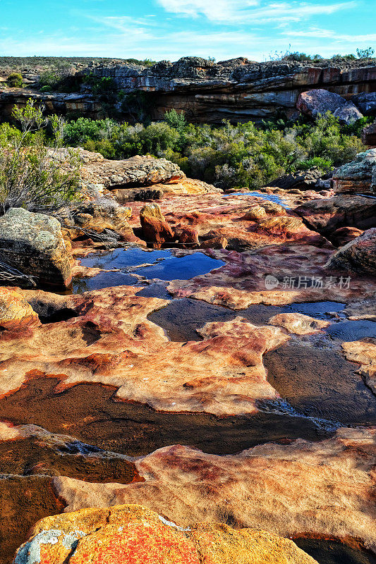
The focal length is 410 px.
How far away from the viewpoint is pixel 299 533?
96.0 inches

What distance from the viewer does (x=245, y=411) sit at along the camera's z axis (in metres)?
4.02

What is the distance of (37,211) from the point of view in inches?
400

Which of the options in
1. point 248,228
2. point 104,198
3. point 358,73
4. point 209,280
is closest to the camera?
point 209,280

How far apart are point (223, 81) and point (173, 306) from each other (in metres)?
32.1

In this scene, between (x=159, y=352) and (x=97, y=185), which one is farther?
(x=97, y=185)

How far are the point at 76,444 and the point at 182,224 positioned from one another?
358 inches

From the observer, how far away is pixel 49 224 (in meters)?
8.10

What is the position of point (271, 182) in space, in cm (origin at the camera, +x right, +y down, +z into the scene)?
(423, -503, 2052)

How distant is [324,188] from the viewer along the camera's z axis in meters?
17.6

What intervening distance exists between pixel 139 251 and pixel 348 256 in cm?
513

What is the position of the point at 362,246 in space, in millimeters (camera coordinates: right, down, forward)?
(3428, -698, 7973)

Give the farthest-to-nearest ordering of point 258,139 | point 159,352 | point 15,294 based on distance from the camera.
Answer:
point 258,139, point 15,294, point 159,352

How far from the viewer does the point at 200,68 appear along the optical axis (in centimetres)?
3584

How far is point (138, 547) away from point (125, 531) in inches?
4.3

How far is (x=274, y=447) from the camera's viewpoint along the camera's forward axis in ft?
11.2

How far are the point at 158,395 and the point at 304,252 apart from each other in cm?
654

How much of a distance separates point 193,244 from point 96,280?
3172 millimetres

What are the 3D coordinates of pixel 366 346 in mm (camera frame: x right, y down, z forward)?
(2330, 843, 5312)

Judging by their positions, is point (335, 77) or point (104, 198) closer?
point (104, 198)

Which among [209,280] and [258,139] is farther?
[258,139]

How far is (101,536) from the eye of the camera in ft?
6.06

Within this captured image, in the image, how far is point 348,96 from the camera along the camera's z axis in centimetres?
3256
